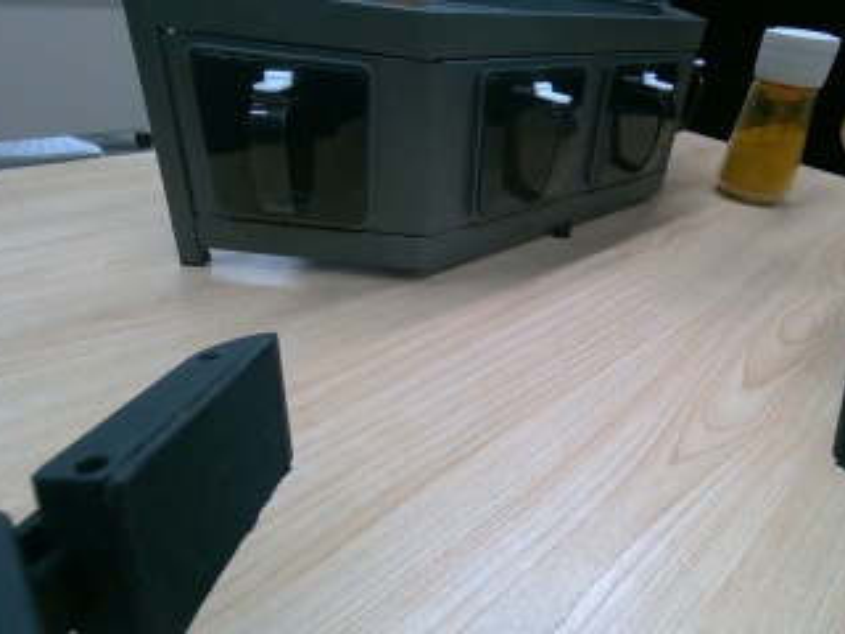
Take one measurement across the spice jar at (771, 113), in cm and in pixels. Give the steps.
True size ≈ 5.7 cm
Edges: (746, 105), (809, 125)
Apparent size = sqrt((809 - 746)^2 + (125 - 105)^2) = 66 px
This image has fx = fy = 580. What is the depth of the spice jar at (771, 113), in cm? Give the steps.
Distance = focal length * true size / apparent size = 580 * 5.7 / 66 = 50.1 cm
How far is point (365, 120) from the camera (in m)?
0.30
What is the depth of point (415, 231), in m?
0.33
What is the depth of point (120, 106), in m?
1.33
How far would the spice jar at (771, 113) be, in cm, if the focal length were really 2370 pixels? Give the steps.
Distance = focal length * true size / apparent size = 2370 * 5.7 / 66 = 204.7 cm
